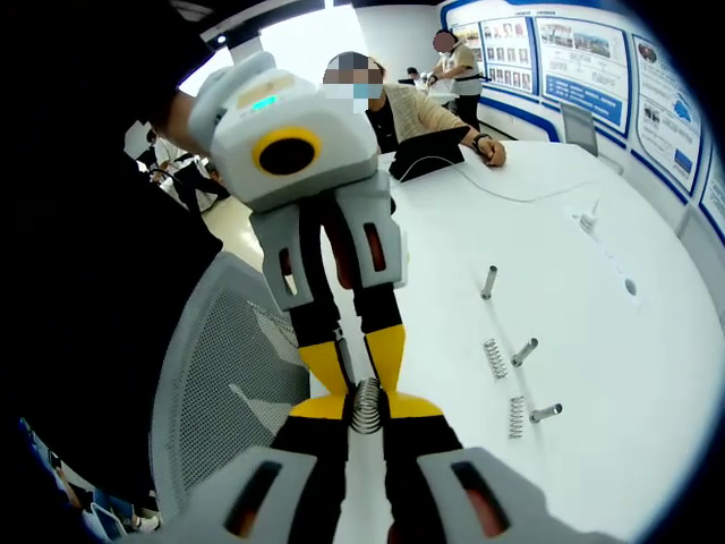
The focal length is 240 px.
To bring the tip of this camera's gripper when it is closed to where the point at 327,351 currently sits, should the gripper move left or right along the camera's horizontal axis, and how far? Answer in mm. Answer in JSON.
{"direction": "left", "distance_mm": 24}

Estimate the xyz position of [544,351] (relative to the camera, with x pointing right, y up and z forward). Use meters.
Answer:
(0.232, -0.092, 0.239)

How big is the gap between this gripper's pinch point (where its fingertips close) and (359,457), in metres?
0.162

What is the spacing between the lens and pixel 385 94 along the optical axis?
0.663 meters

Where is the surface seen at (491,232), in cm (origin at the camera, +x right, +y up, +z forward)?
(22.7, 8.9, 38.9)

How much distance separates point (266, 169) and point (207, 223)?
3186mm

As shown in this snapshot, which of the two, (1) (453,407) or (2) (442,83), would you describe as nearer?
(1) (453,407)

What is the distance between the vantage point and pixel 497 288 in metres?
0.317

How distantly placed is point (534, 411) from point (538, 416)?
0.018 m

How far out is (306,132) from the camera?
0.071 meters

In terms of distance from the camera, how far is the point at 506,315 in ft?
0.941

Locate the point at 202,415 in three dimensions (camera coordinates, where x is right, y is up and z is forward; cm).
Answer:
(-18.3, -14.9, 18.8)

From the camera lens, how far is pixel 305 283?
124mm

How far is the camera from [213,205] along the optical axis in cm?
286.4

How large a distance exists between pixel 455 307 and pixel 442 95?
203.1cm

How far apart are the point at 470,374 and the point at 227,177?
11.57 inches

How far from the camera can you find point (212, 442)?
0.592 ft

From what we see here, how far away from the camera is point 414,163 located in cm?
54.0

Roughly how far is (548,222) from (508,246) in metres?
0.143

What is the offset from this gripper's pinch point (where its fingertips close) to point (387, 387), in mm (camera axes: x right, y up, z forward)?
(7, 5, -6)

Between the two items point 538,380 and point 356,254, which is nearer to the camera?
point 356,254

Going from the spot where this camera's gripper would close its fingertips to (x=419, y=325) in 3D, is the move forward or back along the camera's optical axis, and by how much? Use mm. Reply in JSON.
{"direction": "forward", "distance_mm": 183}

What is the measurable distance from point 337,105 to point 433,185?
51.6 cm

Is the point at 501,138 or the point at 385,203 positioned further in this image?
the point at 501,138

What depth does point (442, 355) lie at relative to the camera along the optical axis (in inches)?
10.86

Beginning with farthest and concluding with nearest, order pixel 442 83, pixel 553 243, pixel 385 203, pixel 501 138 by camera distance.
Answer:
1. pixel 501 138
2. pixel 442 83
3. pixel 553 243
4. pixel 385 203

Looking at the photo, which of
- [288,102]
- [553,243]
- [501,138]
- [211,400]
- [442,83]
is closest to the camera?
[288,102]
